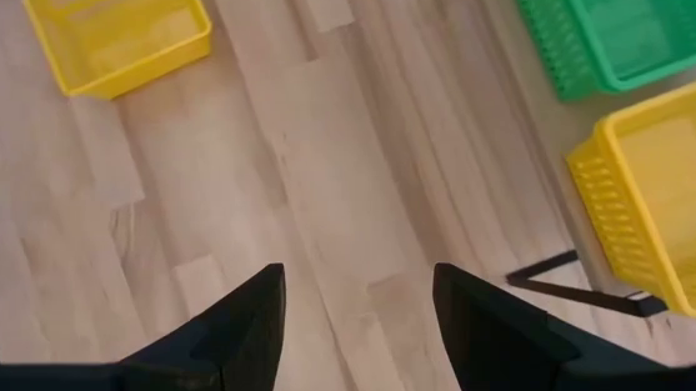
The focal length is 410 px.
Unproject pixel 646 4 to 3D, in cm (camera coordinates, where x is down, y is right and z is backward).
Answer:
(-15.0, 23.3, -33.3)

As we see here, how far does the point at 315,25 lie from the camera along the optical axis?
0.443 meters

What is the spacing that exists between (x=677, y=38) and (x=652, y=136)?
0.100 m

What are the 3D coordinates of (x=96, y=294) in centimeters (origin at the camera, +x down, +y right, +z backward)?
(10.2, -26.0, -39.8)

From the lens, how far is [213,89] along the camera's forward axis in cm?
42.9

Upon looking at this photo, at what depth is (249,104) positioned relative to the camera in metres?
0.429

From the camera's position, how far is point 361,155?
0.429 meters

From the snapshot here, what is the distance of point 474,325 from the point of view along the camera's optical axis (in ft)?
0.275

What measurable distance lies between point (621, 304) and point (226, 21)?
43.7 cm

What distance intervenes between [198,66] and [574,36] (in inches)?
13.83

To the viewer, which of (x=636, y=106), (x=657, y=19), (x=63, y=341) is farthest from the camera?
(x=63, y=341)

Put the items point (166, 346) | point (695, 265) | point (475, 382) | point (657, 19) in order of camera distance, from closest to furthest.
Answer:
1. point (166, 346)
2. point (475, 382)
3. point (695, 265)
4. point (657, 19)

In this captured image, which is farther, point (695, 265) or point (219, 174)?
point (219, 174)

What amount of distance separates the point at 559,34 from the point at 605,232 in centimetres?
12.9

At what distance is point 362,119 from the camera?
1.423 ft

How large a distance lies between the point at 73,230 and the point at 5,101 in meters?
0.162

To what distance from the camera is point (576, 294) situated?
0.302 meters

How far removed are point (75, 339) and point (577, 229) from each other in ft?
1.530

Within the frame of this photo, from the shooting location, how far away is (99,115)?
42.0 centimetres

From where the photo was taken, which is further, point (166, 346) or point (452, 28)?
point (452, 28)

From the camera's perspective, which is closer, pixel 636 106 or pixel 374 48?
pixel 636 106

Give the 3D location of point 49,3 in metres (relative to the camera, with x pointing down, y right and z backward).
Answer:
(-0.191, -0.296, -0.387)

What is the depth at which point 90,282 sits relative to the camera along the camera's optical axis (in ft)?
1.310
